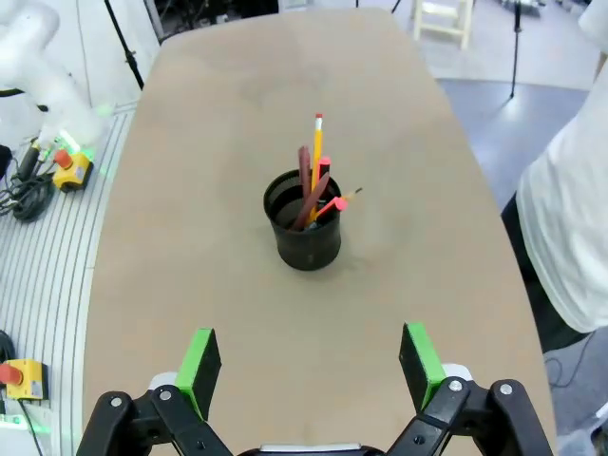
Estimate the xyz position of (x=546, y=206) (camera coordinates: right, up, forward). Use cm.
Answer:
(40.3, 5.0, 47.1)

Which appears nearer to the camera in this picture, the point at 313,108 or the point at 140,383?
the point at 140,383

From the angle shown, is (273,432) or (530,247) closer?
(273,432)

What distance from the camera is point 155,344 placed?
397 millimetres

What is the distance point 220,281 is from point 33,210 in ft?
2.108

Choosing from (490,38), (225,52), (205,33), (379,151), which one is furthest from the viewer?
(490,38)

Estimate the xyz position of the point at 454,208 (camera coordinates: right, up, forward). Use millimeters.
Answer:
(213, 40, 454)

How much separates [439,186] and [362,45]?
1.314 feet

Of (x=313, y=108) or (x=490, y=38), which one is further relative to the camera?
(x=490, y=38)

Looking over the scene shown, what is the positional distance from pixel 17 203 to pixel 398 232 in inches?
36.00

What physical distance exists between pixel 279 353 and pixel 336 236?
0.495ft

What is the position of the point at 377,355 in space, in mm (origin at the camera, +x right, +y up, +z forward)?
(84, -136, 372)

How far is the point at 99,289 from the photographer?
0.438m

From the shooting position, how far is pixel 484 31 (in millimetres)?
2331

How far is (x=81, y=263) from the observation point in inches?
24.41

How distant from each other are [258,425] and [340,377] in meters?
0.107

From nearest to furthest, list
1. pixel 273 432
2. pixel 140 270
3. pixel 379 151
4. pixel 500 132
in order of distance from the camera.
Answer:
1. pixel 273 432
2. pixel 140 270
3. pixel 379 151
4. pixel 500 132

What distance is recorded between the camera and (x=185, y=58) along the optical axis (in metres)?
0.699

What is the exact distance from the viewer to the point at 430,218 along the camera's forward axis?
0.451 m

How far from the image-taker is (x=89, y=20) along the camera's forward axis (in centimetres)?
121.6

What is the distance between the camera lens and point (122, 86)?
162.6cm

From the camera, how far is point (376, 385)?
0.356m

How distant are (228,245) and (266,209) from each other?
0.406ft
